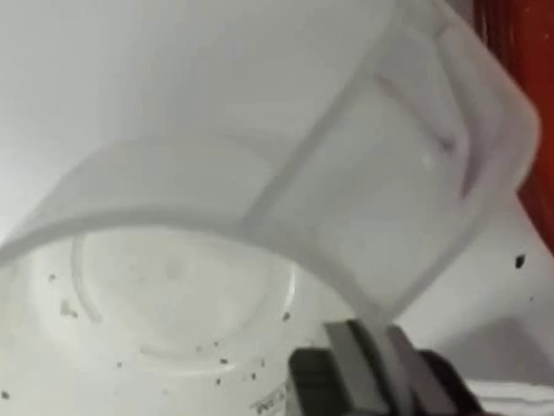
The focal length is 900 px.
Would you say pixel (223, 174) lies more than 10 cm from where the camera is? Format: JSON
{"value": true}
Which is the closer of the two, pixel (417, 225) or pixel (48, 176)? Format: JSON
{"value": "pixel (417, 225)"}
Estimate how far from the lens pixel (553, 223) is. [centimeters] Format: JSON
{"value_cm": 22.9}
